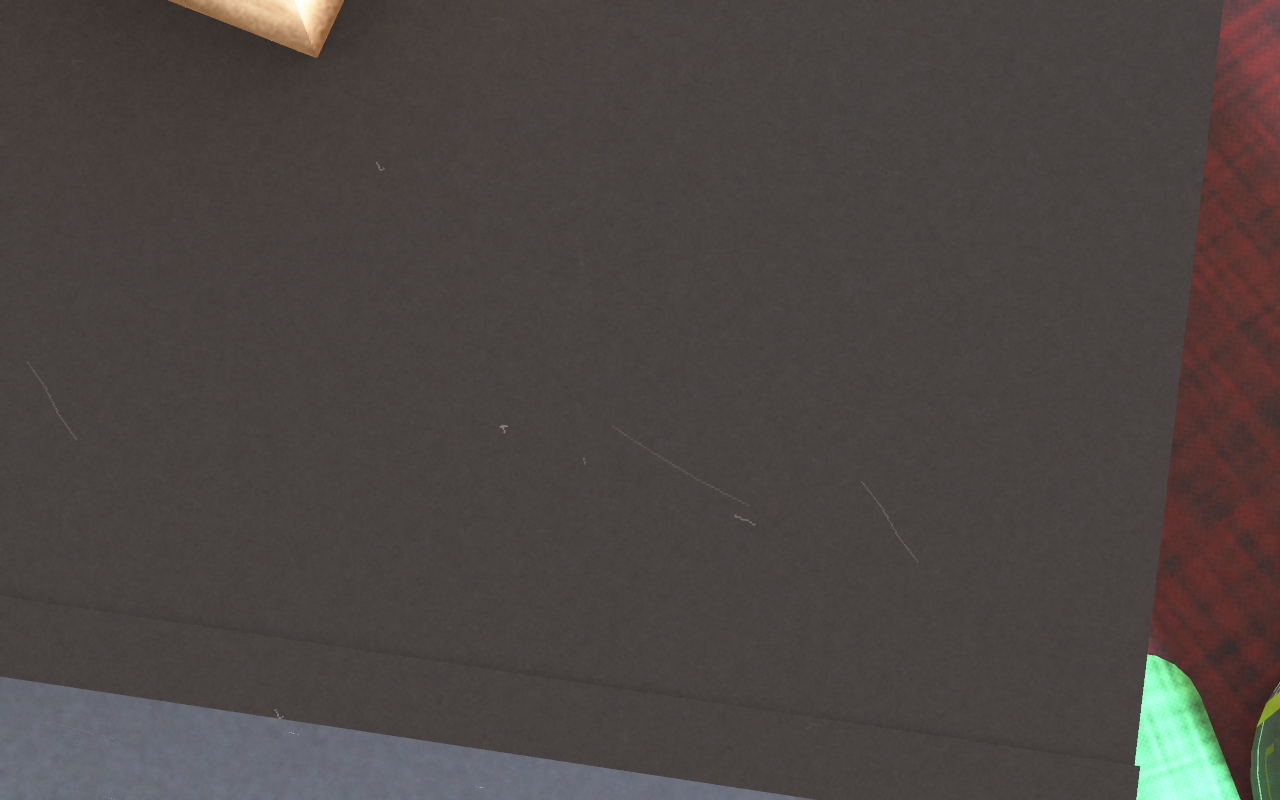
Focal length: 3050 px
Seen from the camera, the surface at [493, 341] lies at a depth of 12.2 inches.
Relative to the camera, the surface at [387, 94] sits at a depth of 12.5 inches.
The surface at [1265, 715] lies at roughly 31.6 inches from the camera.
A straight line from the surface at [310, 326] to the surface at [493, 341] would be 0.7 inches long.
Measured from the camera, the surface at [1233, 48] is 34.1 inches away.
